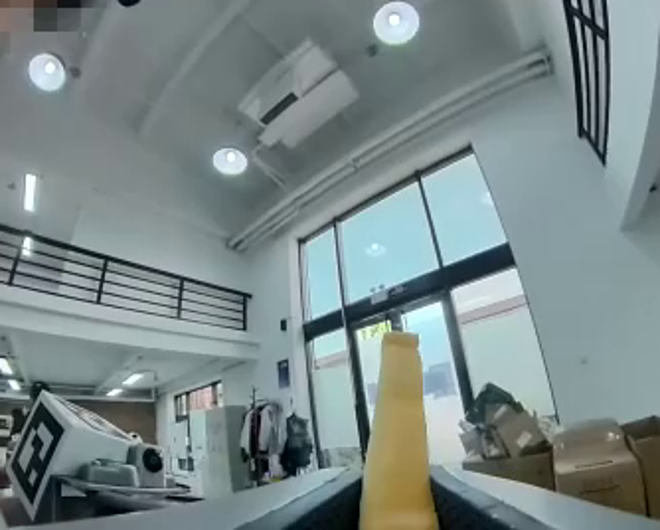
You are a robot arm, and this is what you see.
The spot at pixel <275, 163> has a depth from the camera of 5.36 metres.
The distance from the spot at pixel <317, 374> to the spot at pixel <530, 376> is 3.11 metres.
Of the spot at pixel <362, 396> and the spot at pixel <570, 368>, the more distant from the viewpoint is the spot at pixel <362, 396>.
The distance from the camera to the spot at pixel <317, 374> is 4.49 metres.
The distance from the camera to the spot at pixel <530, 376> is 2.51 metres.
